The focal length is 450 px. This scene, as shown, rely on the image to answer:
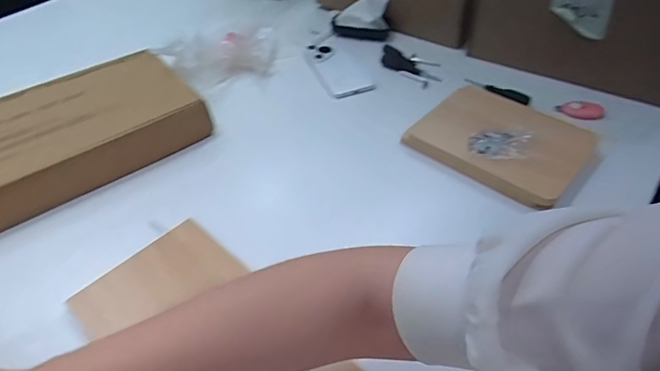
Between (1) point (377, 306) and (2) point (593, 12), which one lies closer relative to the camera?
(1) point (377, 306)

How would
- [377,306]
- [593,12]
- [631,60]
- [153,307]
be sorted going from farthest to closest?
[631,60] → [593,12] → [153,307] → [377,306]

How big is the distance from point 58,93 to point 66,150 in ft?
0.38

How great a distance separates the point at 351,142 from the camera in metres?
0.72

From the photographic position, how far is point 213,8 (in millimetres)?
1150

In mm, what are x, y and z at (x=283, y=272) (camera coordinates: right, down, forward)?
(-32, 60, 313)

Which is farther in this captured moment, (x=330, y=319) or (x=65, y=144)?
(x=65, y=144)

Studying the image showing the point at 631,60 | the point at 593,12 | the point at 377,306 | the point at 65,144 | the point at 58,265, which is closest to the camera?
the point at 377,306

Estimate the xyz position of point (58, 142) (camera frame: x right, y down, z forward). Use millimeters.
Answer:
(-343, -54, 572)

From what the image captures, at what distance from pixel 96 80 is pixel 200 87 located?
0.497ft

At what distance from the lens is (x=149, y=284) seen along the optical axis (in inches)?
18.10

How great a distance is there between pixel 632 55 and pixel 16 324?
964mm

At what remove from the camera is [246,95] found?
2.406 ft

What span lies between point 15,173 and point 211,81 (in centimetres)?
30.7

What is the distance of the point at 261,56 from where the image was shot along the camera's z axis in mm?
754

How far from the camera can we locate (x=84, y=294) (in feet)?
1.49

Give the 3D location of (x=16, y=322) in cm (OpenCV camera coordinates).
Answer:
(-31.7, 13.9, 45.9)

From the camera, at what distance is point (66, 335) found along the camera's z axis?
1.509 feet

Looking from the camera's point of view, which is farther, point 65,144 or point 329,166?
point 329,166

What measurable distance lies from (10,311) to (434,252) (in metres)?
0.43

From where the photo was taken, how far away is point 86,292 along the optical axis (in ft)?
1.49

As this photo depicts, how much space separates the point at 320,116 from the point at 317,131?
0.03 metres

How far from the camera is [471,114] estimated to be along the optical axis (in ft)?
2.09
